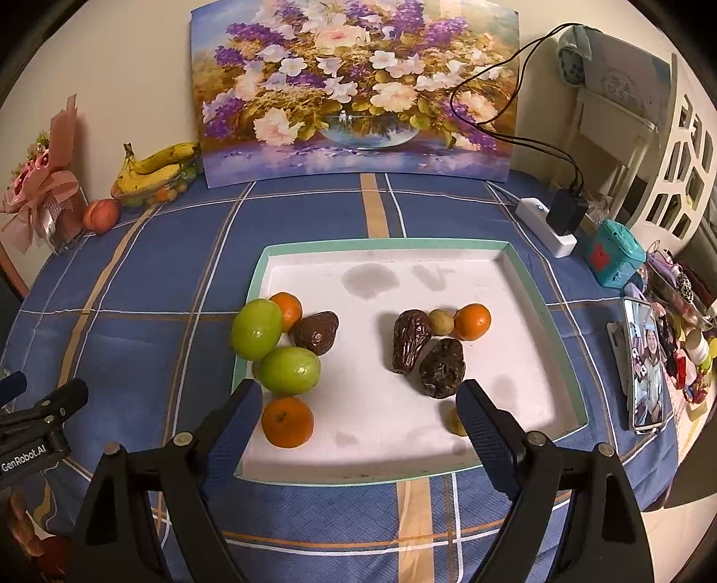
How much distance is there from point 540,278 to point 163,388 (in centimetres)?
44.9

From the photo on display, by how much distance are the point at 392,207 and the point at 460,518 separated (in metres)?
0.371

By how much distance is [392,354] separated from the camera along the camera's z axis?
23.8 centimetres

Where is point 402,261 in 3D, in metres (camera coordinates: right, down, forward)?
(0.051, -0.053, 0.306)

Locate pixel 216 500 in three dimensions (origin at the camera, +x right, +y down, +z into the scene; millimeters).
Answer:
(-110, 151, 156)

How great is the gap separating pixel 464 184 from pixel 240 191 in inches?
15.65

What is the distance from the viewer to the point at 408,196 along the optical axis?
39.0 cm

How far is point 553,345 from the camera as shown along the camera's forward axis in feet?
0.724

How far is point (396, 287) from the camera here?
285mm

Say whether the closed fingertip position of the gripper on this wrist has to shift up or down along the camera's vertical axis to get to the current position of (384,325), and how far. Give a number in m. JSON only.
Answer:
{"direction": "up", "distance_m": 0.020}

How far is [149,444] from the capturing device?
0.175 m

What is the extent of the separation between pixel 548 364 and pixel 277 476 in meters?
0.267

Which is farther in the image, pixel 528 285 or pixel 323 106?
pixel 323 106

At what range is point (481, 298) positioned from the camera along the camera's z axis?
10.88 inches

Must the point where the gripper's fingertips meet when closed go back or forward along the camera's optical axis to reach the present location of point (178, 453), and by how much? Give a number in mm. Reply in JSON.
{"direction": "back", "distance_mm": 69}

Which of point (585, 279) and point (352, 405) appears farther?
point (585, 279)

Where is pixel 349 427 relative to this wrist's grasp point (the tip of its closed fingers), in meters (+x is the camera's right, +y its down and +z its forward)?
(-0.007, 0.056, 0.070)

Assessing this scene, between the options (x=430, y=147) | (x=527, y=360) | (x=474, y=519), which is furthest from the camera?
(x=430, y=147)

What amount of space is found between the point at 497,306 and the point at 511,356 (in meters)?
0.061

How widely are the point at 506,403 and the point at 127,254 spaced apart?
55.3 cm

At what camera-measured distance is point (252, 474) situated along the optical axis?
173mm

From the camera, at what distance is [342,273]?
295mm

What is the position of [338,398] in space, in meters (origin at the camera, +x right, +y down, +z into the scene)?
(-0.015, 0.073, 0.214)

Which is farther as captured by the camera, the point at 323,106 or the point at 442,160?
the point at 442,160

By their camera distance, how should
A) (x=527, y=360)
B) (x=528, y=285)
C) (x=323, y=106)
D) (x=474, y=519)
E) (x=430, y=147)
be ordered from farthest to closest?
1. (x=430, y=147)
2. (x=323, y=106)
3. (x=528, y=285)
4. (x=527, y=360)
5. (x=474, y=519)

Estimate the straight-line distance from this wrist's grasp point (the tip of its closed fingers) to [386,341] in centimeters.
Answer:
11.9

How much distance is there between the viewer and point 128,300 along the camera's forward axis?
0.897 feet
